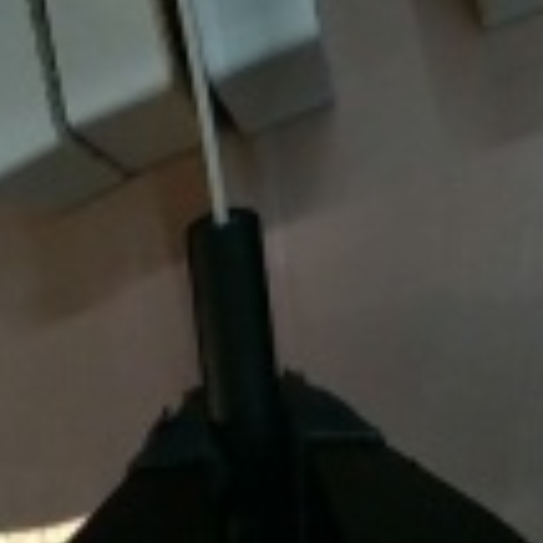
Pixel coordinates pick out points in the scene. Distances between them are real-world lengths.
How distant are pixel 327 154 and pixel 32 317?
0.080 metres

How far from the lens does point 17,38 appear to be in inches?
6.17

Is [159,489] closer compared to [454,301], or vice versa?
[159,489]

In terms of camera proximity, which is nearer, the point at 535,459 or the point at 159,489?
the point at 159,489

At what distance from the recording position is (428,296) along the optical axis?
0.187 m

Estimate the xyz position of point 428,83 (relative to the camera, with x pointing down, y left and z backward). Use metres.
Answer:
(-0.032, -0.036, -0.189)

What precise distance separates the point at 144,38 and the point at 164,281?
55 millimetres

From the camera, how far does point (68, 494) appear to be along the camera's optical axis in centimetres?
19.7

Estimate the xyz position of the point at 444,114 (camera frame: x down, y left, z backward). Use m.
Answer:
(-0.027, -0.039, -0.188)

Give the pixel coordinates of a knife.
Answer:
[220,337]

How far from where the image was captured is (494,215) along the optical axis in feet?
0.610

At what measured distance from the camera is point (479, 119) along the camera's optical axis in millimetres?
187

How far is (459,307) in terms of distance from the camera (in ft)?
0.610

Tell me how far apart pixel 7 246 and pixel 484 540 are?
147 mm

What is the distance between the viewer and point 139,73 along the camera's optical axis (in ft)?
0.502

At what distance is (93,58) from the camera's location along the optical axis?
0.505ft

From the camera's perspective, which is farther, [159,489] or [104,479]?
[104,479]
